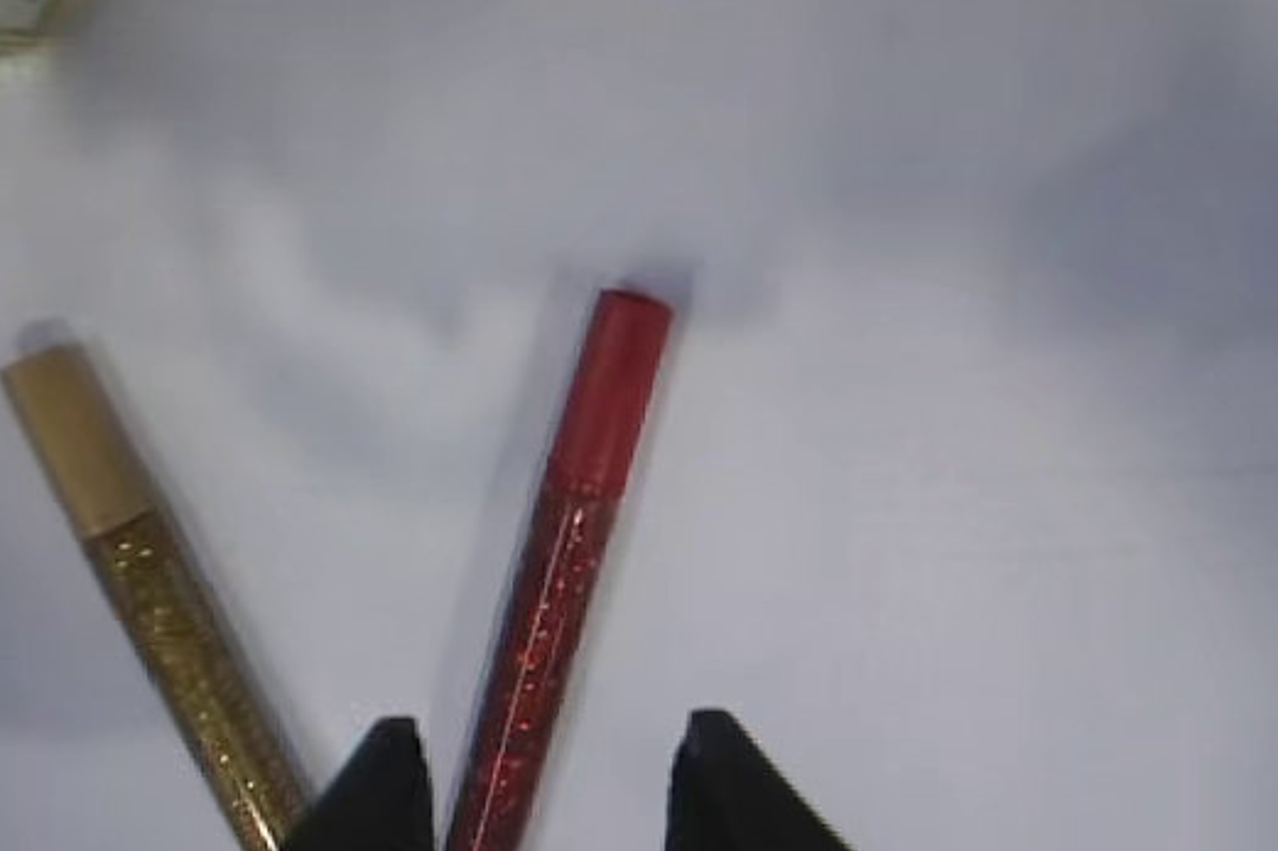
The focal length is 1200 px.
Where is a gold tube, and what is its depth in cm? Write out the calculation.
Position in the image: (158, 597)
Endpoints: (116, 613), (196, 571)
Size in pixels = sqrt((196 - 116)^2 + (613 - 571)^2) = 90 px
Physical size ≈ 1.5 cm
Depth = focal length * physical size / size in pixels = 1200 * 1.5 / 90 = 20.0 cm
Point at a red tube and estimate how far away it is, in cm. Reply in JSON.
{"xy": [555, 606], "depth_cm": 20.4}
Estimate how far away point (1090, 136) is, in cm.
18.2
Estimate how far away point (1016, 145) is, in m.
0.18
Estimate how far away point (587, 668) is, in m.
0.22
